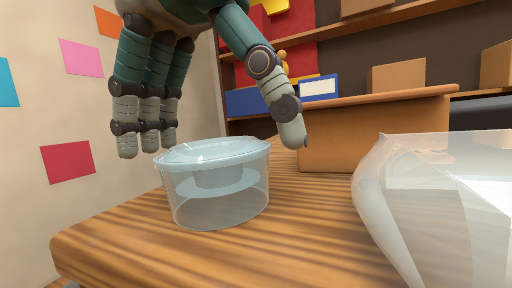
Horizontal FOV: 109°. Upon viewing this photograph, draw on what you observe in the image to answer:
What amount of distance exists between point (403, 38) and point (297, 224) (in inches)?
84.92

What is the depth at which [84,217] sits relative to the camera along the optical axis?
127.4 cm

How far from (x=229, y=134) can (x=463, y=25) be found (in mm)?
2259

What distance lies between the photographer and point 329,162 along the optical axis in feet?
1.092

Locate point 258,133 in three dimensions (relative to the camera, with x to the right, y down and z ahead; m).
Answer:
(0.031, -0.132, 2.317)

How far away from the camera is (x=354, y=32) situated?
175.2cm

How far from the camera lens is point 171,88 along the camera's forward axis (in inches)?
11.85

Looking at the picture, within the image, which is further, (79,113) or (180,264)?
(79,113)

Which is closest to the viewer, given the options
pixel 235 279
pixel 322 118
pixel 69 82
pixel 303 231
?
pixel 235 279

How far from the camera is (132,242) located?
7.67 inches

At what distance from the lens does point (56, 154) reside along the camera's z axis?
1.155 meters

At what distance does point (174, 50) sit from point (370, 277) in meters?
0.344

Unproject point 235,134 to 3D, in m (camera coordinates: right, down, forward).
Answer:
(-0.259, -0.120, 2.335)

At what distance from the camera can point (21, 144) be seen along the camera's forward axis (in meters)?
1.031

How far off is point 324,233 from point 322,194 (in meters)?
0.088

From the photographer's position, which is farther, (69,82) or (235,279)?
(69,82)

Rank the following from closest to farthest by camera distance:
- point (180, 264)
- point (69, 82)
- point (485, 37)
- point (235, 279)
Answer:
point (235, 279) < point (180, 264) < point (69, 82) < point (485, 37)

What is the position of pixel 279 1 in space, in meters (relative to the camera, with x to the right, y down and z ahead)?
(0.230, -1.396, 1.810)

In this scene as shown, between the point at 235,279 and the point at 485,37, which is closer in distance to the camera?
the point at 235,279

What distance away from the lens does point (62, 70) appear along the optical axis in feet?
3.937

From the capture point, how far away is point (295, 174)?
356mm

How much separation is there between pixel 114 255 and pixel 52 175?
146.7 centimetres

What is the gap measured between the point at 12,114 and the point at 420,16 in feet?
9.576
